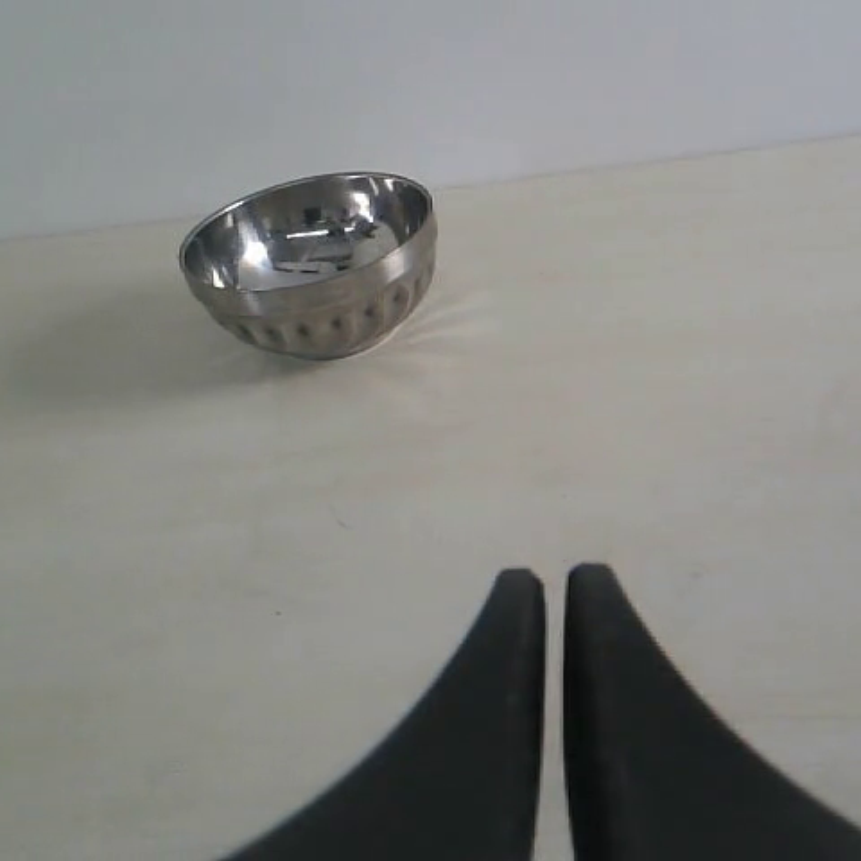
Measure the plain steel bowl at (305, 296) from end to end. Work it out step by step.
Real size ~ 11.9 cm
Edges: (192, 290), (432, 248)
Size in the image = sqrt((432 - 192)**2 + (290 - 248)**2) = 244 px
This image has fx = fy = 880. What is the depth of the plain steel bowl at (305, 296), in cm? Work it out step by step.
Depth = focal length * real size / size in the image = 880 * 11.9 / 244 = 42.9 cm
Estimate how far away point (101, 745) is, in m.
0.311
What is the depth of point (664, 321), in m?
0.486
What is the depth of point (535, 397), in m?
0.444
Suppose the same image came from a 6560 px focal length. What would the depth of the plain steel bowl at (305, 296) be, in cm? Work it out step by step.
Depth = focal length * real size / size in the image = 6560 * 11.9 / 244 = 319.9 cm
